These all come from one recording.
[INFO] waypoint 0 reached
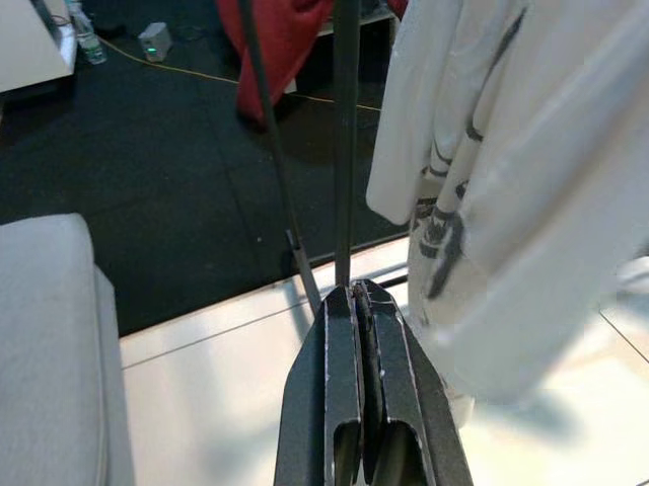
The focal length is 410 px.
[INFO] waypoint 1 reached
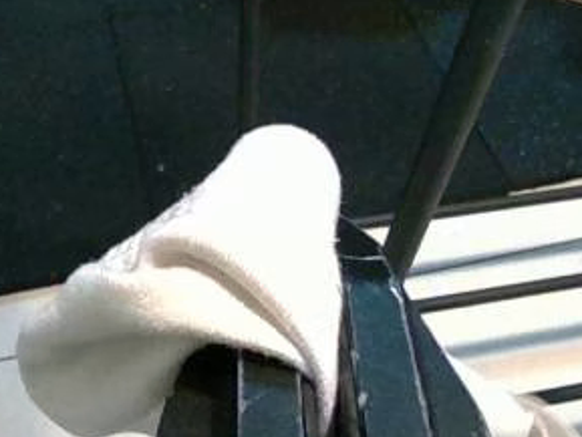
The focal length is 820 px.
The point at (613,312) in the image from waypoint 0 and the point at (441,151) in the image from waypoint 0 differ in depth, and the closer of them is the point at (441,151) in the image from waypoint 0.
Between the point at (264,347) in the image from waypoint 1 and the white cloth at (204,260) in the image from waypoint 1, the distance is 1.0 cm.
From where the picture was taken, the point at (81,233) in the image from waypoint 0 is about 74.4 cm away.
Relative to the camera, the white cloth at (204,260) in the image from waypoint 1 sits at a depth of 7.7 cm.
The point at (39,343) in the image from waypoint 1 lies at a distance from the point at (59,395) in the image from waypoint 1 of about 0.7 cm.
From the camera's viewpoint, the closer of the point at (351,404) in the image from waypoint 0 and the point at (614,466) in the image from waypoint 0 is the point at (351,404) in the image from waypoint 0.
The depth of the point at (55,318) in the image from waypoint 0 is 60.5 cm.
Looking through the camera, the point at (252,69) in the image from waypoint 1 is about 71.1 cm away.
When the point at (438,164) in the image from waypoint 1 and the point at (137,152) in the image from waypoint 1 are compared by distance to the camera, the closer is the point at (438,164) in the image from waypoint 1.
